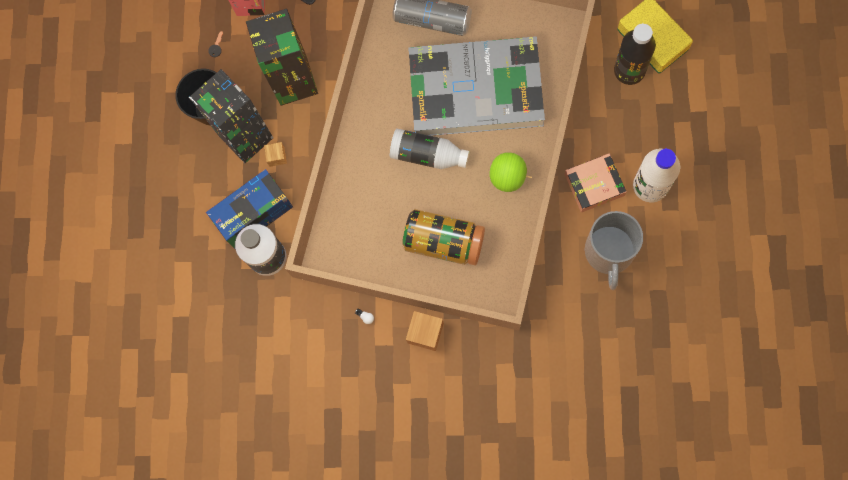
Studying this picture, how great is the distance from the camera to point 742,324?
185.5 cm

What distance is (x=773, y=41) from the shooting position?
196.0cm

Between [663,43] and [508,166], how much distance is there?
1.170 ft

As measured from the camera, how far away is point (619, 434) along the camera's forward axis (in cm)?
182.7

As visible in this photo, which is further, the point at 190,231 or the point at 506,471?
the point at 190,231

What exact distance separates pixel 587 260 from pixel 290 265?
0.503 m

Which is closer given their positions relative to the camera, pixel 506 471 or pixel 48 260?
pixel 506 471

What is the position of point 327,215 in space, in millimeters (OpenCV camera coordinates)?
(-168, -43, 1931)

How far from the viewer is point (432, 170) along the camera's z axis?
1.939 metres

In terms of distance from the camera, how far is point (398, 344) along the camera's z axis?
187.9 cm

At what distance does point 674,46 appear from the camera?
1.925m

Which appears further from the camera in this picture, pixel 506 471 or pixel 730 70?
pixel 730 70

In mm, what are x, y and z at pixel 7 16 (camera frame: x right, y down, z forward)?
(-770, -413, 2049)

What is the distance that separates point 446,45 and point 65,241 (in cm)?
75.4

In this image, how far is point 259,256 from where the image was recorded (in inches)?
71.10

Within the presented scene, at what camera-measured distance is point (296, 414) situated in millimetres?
1862

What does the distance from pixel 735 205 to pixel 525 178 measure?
36.4 cm
